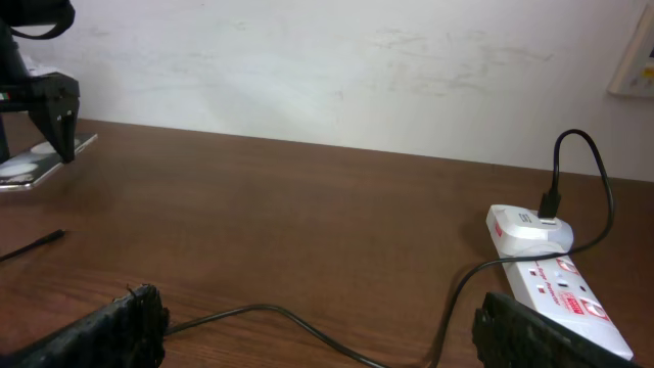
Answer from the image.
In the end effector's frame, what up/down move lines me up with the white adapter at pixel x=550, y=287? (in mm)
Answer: down 141 millimeters
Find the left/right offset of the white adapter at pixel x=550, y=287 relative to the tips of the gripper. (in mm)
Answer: right 206 millimeters
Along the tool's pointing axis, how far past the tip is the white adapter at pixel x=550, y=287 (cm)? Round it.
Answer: 16 centimeters
